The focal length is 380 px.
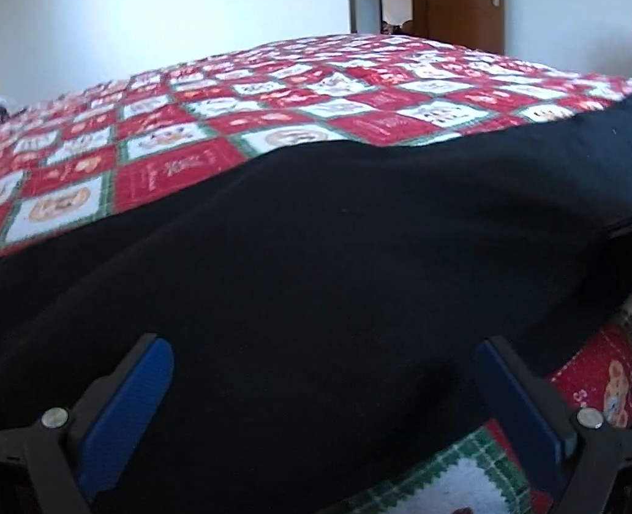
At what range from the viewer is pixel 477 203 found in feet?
0.577

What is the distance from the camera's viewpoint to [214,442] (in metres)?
0.098

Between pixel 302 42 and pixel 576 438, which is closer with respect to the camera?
pixel 576 438

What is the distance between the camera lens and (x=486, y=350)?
0.100 m

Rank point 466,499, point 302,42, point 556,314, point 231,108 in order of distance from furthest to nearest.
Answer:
point 302,42, point 231,108, point 556,314, point 466,499

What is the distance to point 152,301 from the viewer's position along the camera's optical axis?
124 millimetres

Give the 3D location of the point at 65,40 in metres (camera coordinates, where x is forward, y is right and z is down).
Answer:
(1.558, -1.481, -1.237)

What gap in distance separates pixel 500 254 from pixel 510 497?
0.104 meters

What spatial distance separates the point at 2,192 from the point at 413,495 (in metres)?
0.390

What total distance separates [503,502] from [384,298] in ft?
0.297

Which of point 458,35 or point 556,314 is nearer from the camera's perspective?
point 556,314

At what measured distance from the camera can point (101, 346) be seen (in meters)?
0.112

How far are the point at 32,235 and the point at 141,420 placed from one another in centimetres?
18.2

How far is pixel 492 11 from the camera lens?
2.066m

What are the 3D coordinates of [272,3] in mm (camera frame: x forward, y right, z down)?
(2063, -298, -1669)

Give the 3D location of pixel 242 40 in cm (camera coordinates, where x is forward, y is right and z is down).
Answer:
(212.2, -48.4, -139.9)

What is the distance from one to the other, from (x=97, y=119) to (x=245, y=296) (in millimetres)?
537

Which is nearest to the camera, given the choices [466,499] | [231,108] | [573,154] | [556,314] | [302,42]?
[466,499]

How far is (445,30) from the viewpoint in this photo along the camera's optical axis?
2.521m

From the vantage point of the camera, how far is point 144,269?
13.1cm

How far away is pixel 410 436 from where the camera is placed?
0.109m

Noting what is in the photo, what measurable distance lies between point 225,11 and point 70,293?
245.8cm

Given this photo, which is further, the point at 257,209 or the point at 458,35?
the point at 458,35
